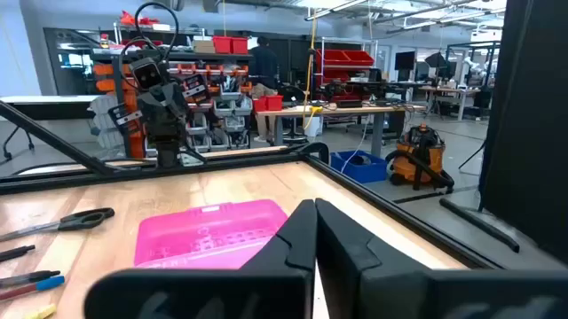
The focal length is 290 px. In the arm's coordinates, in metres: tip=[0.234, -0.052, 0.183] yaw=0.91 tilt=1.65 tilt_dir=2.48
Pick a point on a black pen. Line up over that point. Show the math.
Black pen: at (32, 277)
Where the gripper would land: below the image
Offset right in the image: about -0.321 m
Offset up in the image: about 0.193 m
Image right, in the arm's axes = (cos(yaw), sin(yaw)) = (cos(0.91), sin(0.91)) = (0.614, 0.790)
Image up, in the arm's axes = (-sin(yaw), cos(yaw)) = (-0.790, 0.614)
Move = offset right * image right + offset up * image up = -0.321 * (0.614, 0.790) + 0.193 * (-0.790, 0.614) = (-0.350, -0.135) m
Goal = tip + move = (0.234, -0.052) + (-0.350, -0.135) = (-0.116, -0.187) m
Length of the move = sqrt((-0.350)^2 + (-0.135)^2) = 0.375 m
Lined up before moving (within 0.02 m)? 0.375 >= 0.02, so no
